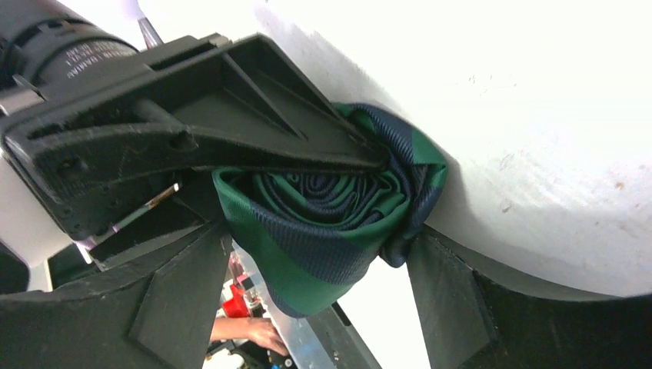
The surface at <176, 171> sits six inches from the camera.
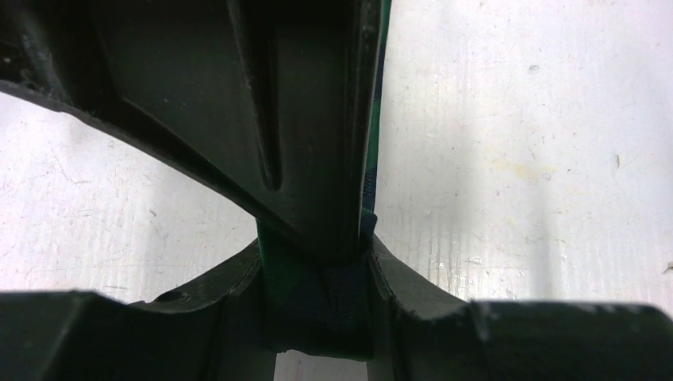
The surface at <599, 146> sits six inches from the camera.
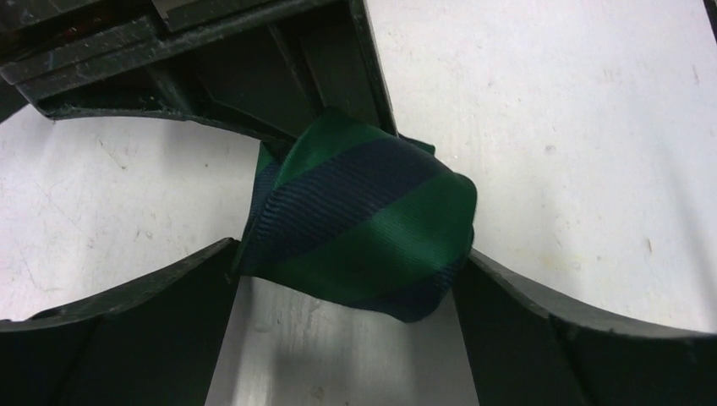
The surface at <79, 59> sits four inches from the camera.
